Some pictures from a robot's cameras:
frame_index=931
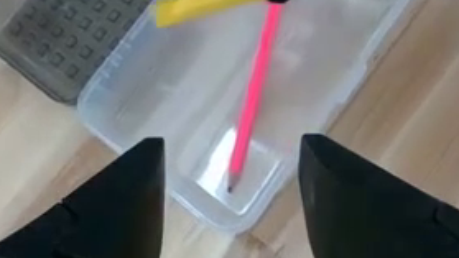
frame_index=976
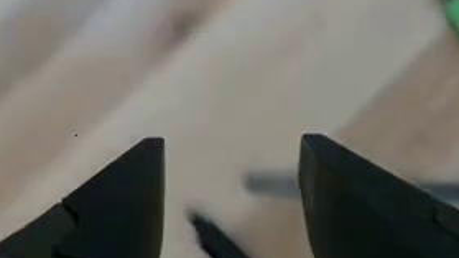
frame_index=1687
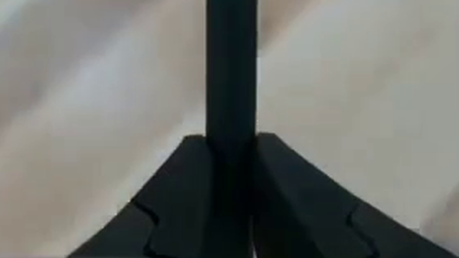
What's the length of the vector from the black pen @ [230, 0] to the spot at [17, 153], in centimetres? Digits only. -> 13.6
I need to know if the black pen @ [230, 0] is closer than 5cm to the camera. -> no
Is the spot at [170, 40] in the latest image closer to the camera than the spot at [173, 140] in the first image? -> yes
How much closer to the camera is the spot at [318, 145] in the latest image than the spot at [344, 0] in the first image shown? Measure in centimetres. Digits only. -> 13.6
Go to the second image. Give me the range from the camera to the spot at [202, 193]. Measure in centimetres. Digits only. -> 28.5
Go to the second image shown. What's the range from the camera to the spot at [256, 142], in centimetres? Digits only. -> 28.4
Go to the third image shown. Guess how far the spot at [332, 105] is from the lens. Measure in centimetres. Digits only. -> 20.9
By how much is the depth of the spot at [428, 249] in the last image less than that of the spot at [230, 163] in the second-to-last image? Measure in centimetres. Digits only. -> 21.8
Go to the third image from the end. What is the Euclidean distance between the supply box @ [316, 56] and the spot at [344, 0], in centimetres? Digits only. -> 4.2
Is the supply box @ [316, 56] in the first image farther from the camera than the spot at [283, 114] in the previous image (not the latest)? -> yes
